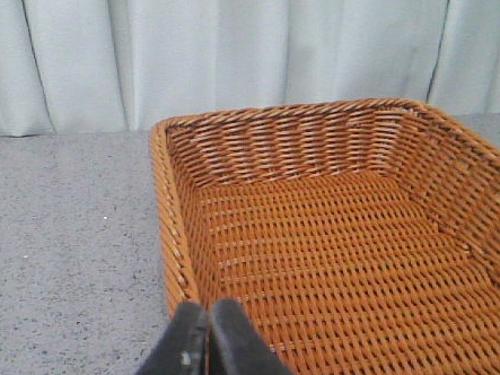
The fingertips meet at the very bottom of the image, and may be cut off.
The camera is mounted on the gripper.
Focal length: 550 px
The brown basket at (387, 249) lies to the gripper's right.
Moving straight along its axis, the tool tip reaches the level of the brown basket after 251 mm.
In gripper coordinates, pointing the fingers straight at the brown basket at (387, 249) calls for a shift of 130 mm to the right and 89 mm down.
